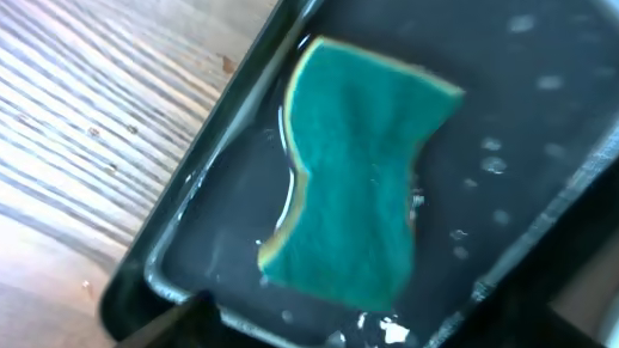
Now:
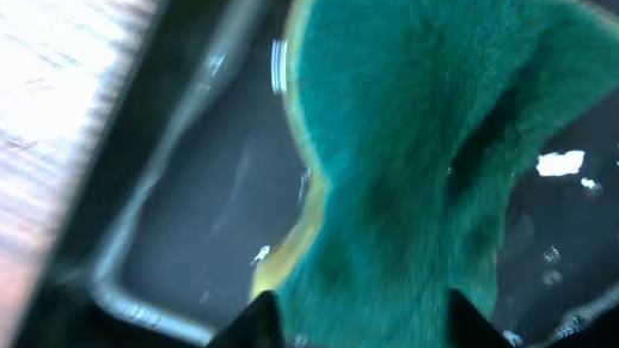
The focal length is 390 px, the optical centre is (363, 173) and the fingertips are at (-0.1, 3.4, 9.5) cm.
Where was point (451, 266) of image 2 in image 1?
[382, 225]
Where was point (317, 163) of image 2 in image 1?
[300, 163]
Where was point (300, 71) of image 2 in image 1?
[294, 112]
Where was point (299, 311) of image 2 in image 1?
[290, 268]
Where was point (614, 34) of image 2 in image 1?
[439, 89]
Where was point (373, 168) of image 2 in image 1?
[333, 162]
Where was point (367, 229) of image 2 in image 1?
[330, 198]
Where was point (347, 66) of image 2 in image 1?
[317, 108]
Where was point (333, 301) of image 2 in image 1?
[312, 255]
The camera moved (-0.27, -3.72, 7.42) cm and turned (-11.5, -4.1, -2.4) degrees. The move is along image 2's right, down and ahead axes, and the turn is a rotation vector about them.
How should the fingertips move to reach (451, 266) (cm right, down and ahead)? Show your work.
Same point in image 1: (382, 225)
Lens distortion: small
Without the rotation = (382, 225) rotated by (11.5, 4.1, 2.4) degrees = (409, 148)
Shift in y = 148 - 266 = -118 px
Pixels from centre = 148 - 173 = -25 px
Depth = (focal length * move down - pixels from centre * move ahead) / shift = (390 * (-3.72) - (-25) * 7.42) / (-118) = (-1450.8 - (-185.5)) / (-118) = -1265.3 / (-118) = 10.7 cm
Right of the camera = (x - centre x) * depth / focal length = (451 - 363) * 10.7 / 390 = 2.4 cm
Down from the camera = (y - centre y) * depth / focal length = (266 - 173) * 10.7 / 390 = 2.6 cm
Offset = (right, down, depth) - fingertips = (2.4, 2.6, 10.7) - (-0.1, 3.4, 9.5) = (2.5, -0.8, 1.2) cm
If I closed now, would that point be between the fingertips? maybe
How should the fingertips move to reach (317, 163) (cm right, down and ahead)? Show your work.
Same point in image 1: (300, 163)
Lens distortion: small
Without the rotation = (300, 163) rotated by (11.5, 4.1, 2.4) degrees = (329, 82)
Shift in y = 82 - 163 = -81 px
Pixels from centre = 82 - 173 = -91 px
Depth = (focal length * move down - pixels from centre * move ahead) / shift = (390 * (-3.72) - (-91) * 7.42) / (-81) = (-1450.8 - (-675.22)) / (-81) = -775.58 / (-81) = 9.6 cm
Right of the camera = (x - centre x) * depth / focal length = (317 - 363) * 9.6 / 390 = -1.1 cm
Down from the camera = (y - centre y) * depth / focal length = (163 - 173) * 9.6 / 390 = -0.2 cm
Offset = (right, down, depth) - fingertips = (-1.1, -0.2, 9.6) - (-0.1, 3.4, 9.5) = (-1.0, -3.6, 0.1) cm
If I closed now, would that point be between the fingertips? no
